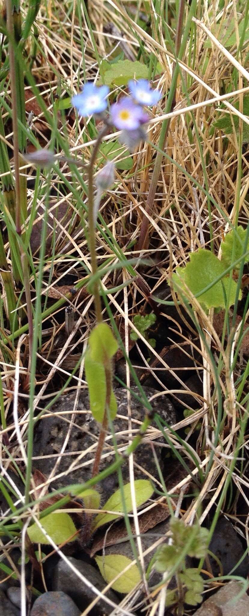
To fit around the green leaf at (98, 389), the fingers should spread 0.8 centimetres.
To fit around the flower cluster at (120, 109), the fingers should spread 2.3 centimetres.
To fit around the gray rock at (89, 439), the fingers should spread 6.2 centimetres.
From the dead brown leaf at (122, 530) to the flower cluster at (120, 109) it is 17.2 centimetres.
